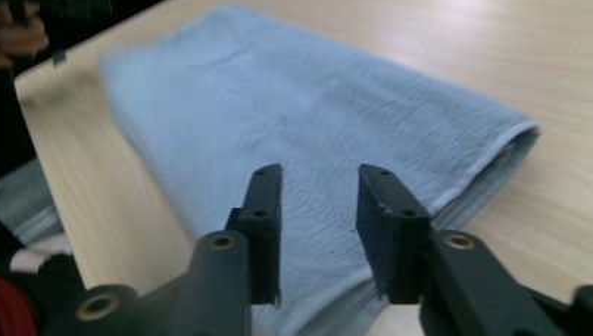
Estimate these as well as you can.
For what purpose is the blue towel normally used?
It is normally used for drying or wiping things.

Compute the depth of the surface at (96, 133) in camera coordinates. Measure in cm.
Maybe 34 cm.

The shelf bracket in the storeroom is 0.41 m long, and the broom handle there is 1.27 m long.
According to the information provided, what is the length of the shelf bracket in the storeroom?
0.41 m

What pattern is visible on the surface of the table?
A light wood grain.

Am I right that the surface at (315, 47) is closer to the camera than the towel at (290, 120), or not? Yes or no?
No.

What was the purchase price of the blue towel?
The price of the towel cannot be determined from the photo.

